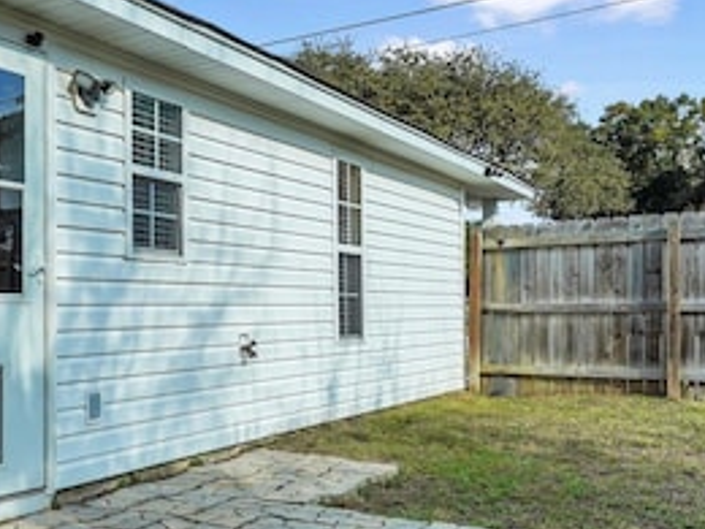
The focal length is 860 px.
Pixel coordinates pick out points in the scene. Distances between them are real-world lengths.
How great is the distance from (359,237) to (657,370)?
366 centimetres

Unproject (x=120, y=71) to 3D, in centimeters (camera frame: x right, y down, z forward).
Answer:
(-135, -112, 484)

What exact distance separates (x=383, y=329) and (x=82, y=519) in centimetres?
477

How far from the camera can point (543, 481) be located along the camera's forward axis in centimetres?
541

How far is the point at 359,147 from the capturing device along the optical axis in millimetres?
7963

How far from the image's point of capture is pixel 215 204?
5774mm

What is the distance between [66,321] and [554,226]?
23.1 ft

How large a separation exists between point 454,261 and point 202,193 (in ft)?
17.0

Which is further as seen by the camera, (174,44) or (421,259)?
(421,259)

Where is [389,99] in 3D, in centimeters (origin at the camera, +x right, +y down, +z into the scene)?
(78, -425, 2297)

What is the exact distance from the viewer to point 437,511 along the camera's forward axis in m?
4.55

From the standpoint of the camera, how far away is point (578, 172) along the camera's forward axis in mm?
24430

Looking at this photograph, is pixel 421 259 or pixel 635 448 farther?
pixel 421 259

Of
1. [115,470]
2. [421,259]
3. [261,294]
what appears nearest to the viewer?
[115,470]

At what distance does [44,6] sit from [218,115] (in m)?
1.92

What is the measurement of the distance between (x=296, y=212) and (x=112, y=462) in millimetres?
2800

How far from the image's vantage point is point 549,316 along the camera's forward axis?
10.2 meters

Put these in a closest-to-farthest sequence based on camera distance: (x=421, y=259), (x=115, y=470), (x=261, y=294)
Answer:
(x=115, y=470) < (x=261, y=294) < (x=421, y=259)

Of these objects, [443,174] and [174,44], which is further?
[443,174]

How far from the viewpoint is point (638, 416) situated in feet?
27.1

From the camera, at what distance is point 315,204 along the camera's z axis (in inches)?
282

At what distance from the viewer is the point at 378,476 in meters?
5.36

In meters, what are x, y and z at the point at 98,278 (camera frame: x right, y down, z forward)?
(-1.40, 0.07, 4.57)
